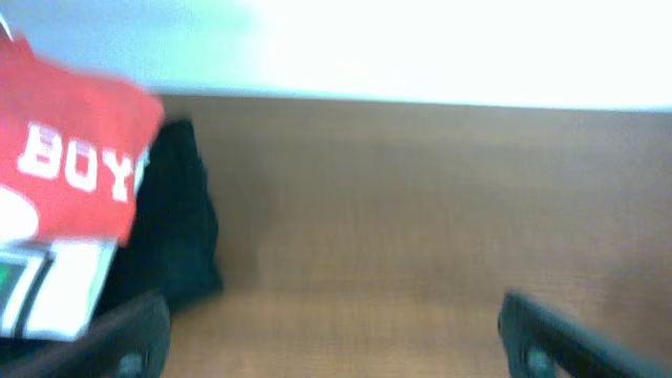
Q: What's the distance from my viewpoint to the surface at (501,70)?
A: 61.7 cm
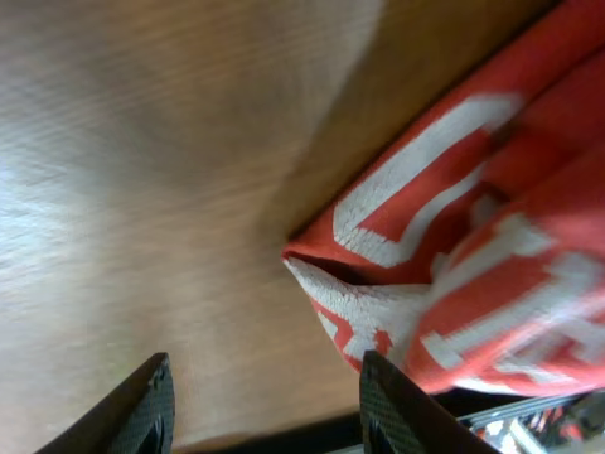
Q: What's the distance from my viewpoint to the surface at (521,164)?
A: 11.2 cm
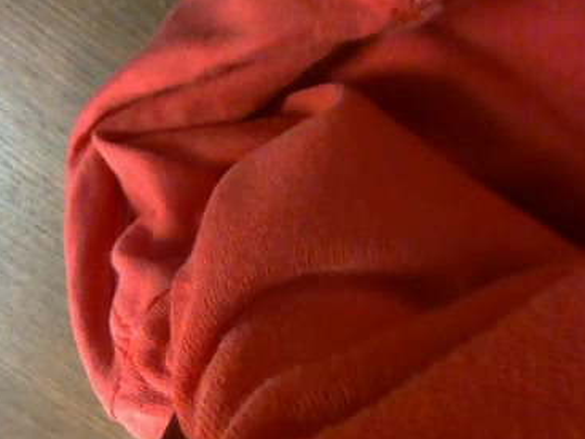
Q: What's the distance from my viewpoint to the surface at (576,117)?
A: 12.9 cm
